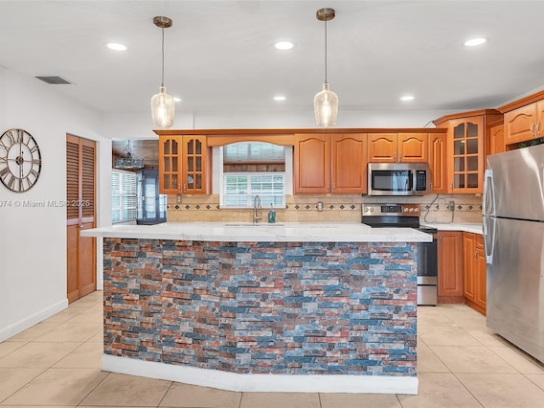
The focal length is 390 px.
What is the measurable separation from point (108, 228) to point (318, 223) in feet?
9.68

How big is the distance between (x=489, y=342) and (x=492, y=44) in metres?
2.59

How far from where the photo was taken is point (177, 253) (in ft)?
9.00

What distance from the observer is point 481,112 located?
183 inches

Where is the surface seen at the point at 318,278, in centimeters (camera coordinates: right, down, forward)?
(31, 50, 260)

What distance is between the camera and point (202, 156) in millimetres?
5204

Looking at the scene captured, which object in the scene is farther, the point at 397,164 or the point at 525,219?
the point at 397,164

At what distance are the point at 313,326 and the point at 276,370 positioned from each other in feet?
1.30

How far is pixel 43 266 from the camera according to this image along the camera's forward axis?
4188mm

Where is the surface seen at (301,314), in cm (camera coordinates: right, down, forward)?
(20, 75, 261)

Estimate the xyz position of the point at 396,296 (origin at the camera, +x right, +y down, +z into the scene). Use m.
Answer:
(0.84, 0.62, 2.59)

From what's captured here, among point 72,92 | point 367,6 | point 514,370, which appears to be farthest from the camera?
point 72,92

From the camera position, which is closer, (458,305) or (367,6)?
(367,6)

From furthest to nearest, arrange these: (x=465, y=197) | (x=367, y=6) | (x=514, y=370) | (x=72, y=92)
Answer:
(x=465, y=197), (x=72, y=92), (x=514, y=370), (x=367, y=6)

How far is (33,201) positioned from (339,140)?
11.9 ft

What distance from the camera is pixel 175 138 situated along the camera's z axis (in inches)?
206

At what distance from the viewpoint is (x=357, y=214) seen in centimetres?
536

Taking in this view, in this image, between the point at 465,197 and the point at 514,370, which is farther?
the point at 465,197

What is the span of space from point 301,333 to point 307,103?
3.21 metres

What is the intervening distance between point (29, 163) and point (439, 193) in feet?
15.9

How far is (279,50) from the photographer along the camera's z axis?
321 cm

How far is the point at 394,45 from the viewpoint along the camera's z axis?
3.12m

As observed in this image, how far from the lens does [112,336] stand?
2.93 meters
